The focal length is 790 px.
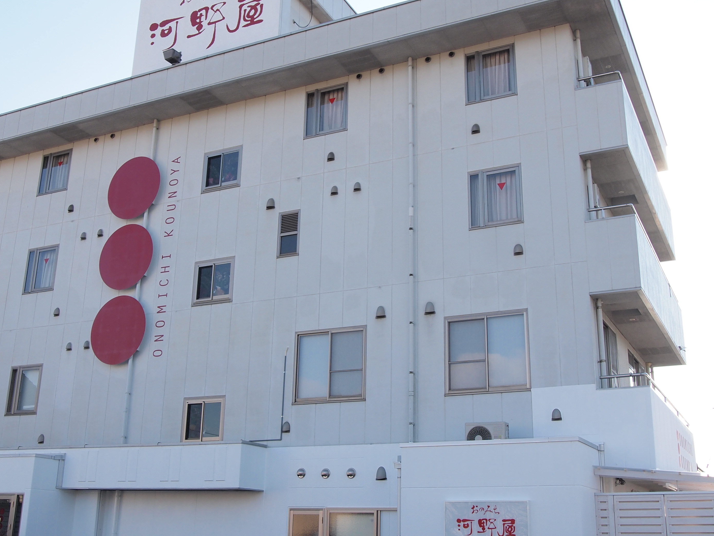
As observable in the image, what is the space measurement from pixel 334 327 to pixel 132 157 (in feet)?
29.0

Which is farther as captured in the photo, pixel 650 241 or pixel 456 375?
pixel 650 241

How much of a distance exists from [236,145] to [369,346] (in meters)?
7.18

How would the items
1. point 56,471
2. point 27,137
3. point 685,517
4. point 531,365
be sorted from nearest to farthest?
point 685,517 < point 531,365 < point 56,471 < point 27,137

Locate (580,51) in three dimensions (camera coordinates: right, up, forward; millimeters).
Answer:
(5207, 5045, 18124)

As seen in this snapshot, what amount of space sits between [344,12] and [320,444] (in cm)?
1678

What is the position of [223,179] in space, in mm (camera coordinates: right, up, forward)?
(-3625, 2392, 21320)

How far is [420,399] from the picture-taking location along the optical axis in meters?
16.9

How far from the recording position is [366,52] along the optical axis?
19293 mm

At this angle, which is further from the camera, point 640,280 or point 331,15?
point 331,15

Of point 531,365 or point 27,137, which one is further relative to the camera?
point 27,137

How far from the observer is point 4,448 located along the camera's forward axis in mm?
21928

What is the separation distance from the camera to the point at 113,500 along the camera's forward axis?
64.3ft

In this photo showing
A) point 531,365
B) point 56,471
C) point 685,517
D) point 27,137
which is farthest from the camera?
point 27,137

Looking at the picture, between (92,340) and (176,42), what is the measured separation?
398 inches

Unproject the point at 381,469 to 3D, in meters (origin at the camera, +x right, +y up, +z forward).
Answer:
(0.53, -4.23, 16.59)

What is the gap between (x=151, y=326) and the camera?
2087 cm

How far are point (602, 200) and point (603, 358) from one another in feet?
19.9

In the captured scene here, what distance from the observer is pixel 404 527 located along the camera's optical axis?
1457 cm

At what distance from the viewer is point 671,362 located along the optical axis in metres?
24.5

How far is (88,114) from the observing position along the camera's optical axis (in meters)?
22.8

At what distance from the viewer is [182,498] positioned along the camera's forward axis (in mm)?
18832

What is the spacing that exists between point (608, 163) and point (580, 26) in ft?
10.8
